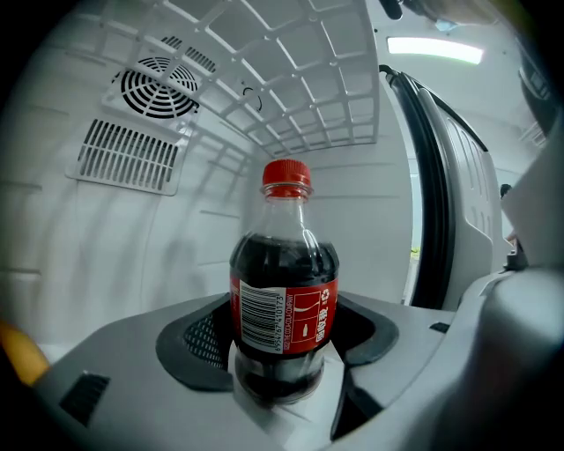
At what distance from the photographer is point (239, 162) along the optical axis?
0.172m

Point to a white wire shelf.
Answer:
[291, 78]

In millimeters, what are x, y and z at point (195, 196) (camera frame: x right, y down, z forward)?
(-93, -32, 127)

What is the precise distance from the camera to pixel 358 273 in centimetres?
13.2

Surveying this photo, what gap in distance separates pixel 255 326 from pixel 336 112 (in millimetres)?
256

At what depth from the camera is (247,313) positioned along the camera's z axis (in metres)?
0.064

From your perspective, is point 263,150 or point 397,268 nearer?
point 397,268

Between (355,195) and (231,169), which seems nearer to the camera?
(355,195)

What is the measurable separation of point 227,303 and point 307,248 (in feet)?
0.218

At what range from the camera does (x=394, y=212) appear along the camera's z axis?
11.8cm

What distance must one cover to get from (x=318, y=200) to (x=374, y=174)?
0.074 metres

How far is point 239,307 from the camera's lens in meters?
0.068

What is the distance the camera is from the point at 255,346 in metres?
0.062

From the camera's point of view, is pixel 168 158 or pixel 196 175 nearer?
pixel 168 158

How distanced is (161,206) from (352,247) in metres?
0.200

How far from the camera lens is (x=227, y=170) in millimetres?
158

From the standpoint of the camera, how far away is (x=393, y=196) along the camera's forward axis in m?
0.119

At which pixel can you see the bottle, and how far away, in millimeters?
(284,265), 63 millimeters

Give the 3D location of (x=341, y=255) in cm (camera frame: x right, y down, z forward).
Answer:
(6.8, 3.4, 14.3)
